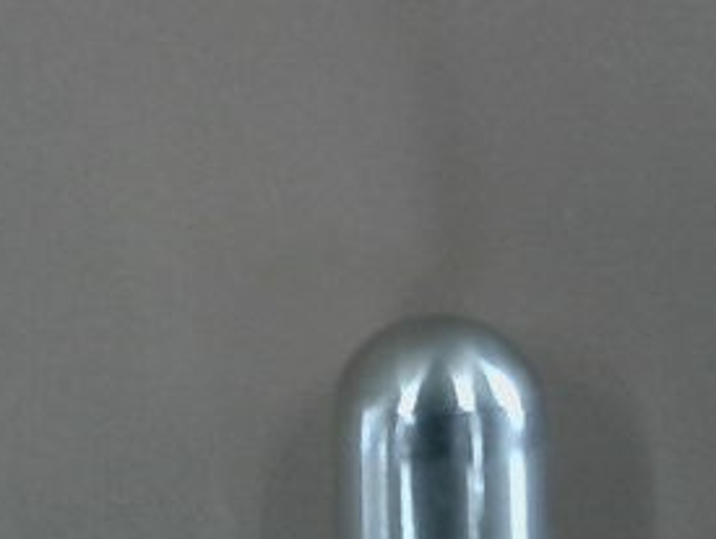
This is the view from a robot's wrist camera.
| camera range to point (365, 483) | 6.0 in |
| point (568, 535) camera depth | 6.3 in |
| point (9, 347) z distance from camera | 6.1 in |
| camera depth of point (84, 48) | 5.9 in |
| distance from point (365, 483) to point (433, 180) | 1.5 in |
